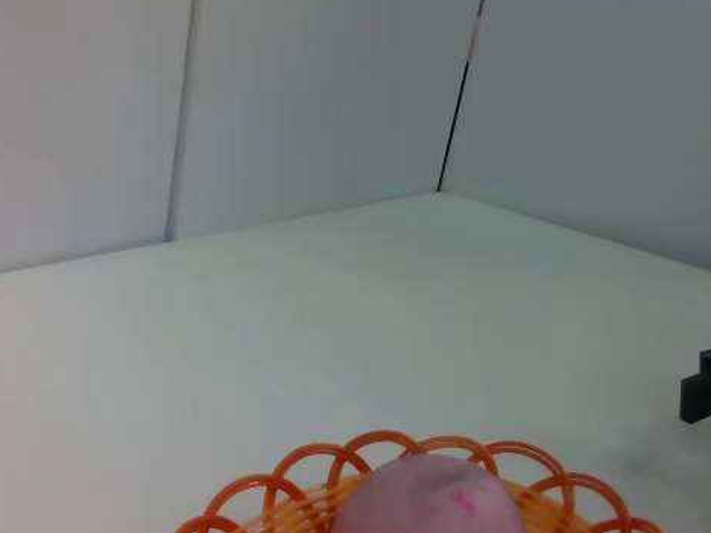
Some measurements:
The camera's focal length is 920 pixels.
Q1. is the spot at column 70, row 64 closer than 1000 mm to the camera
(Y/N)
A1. Y

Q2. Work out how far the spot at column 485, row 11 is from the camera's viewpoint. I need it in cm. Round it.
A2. approximately 85 cm

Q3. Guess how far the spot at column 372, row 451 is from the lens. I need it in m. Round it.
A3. approximately 0.39 m

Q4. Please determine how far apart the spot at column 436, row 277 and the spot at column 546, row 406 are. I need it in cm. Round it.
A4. approximately 19 cm

